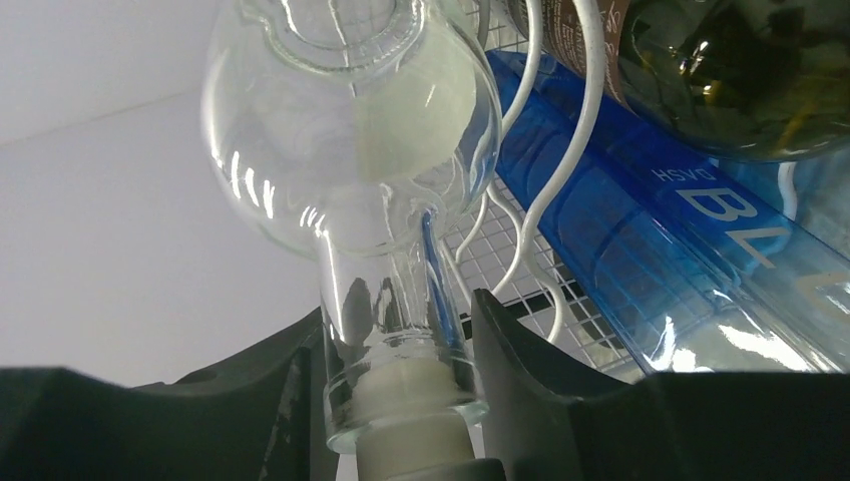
In the left-right direction, the blue bottle is displaced from the claw by 9.9 cm right.
